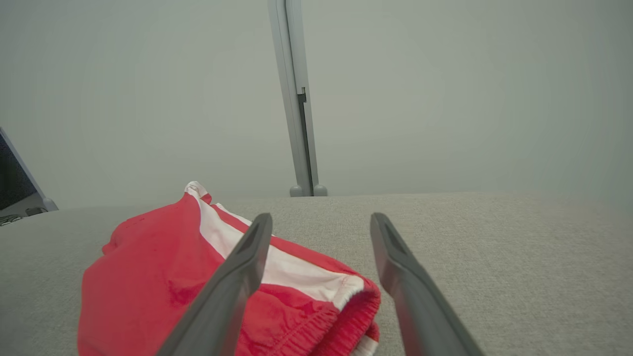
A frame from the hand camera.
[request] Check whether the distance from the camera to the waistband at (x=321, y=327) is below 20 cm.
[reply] yes
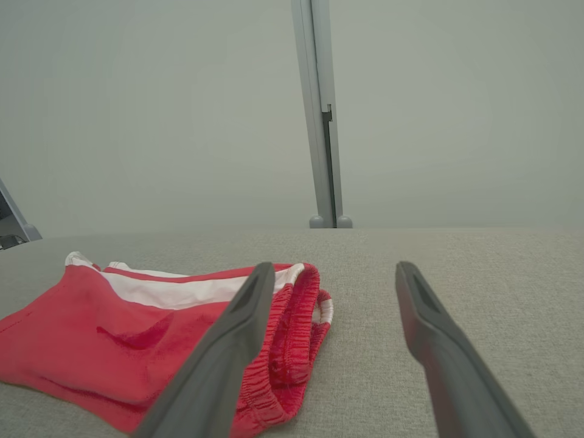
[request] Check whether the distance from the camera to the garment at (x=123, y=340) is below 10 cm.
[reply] no
